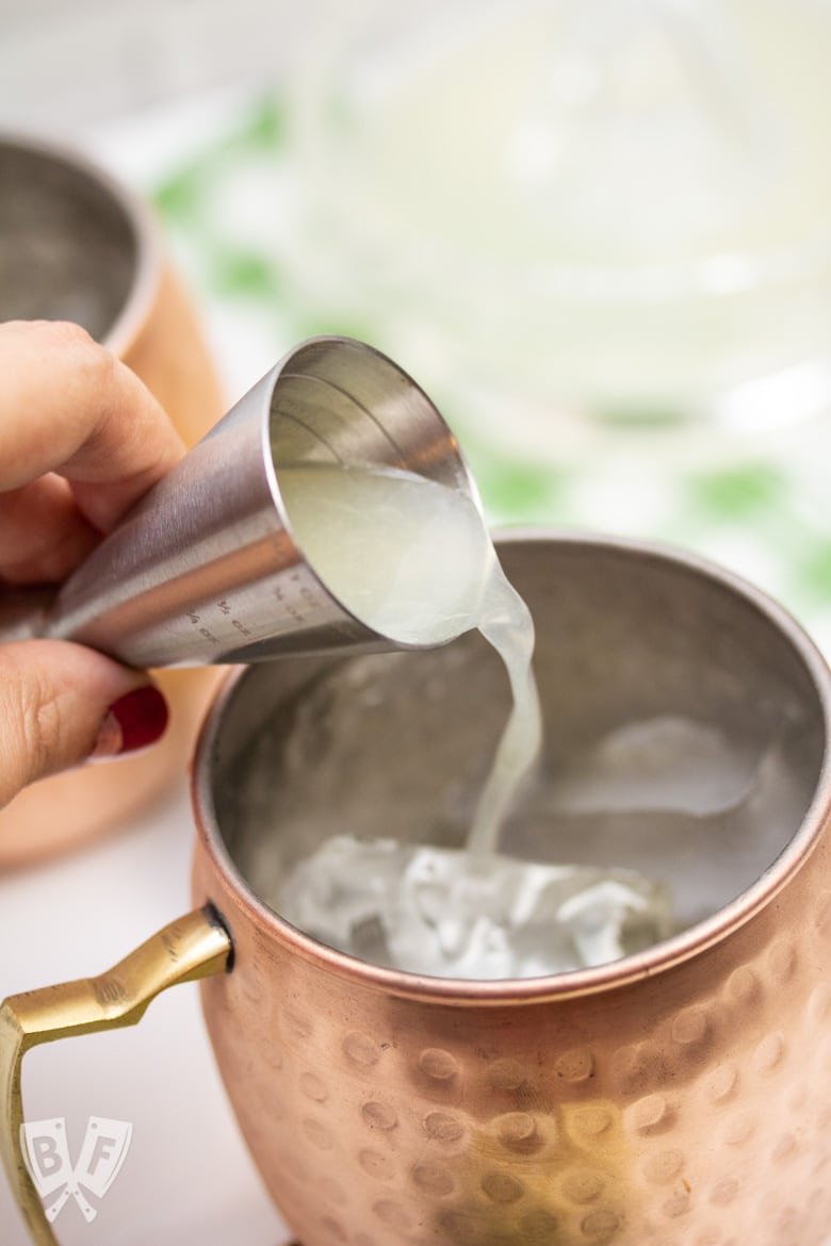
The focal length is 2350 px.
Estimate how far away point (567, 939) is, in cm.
30.5
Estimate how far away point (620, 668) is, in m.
0.32
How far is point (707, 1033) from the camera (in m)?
0.25
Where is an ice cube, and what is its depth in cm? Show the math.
Pixel: (469, 910)
Edge pixels: (274, 895), (670, 924)
Size in pixels = √((670 − 274)² + (924 − 895)²) = 397 px
True size ≈ 5.2 cm
Depth = focal length × true size / size in pixels = 2350 × 5.2 / 397 = 30.8 cm
